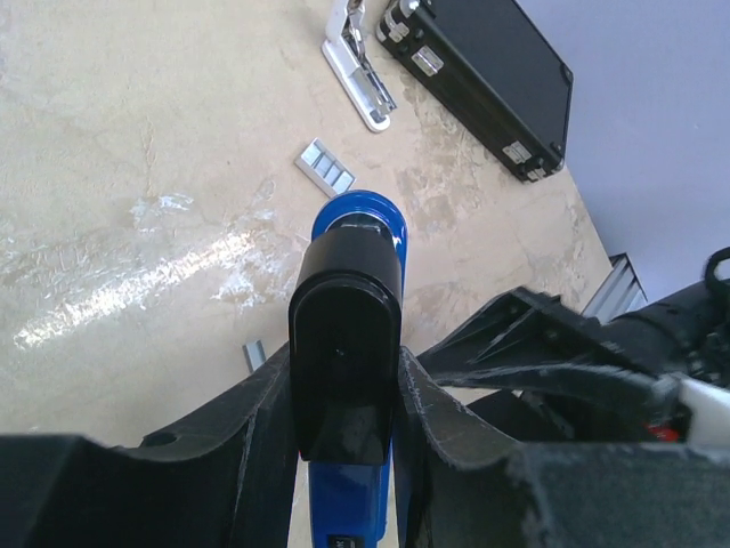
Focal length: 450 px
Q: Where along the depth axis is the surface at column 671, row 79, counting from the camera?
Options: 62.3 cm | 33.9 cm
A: 62.3 cm
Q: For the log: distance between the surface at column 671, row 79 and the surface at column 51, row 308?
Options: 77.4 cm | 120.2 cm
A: 77.4 cm
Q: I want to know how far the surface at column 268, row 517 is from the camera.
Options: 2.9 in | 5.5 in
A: 2.9 in
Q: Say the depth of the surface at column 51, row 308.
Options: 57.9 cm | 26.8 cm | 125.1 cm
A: 26.8 cm
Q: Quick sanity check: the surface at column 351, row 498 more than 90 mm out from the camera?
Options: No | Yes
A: Yes
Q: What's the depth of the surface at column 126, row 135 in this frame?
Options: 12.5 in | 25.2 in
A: 12.5 in
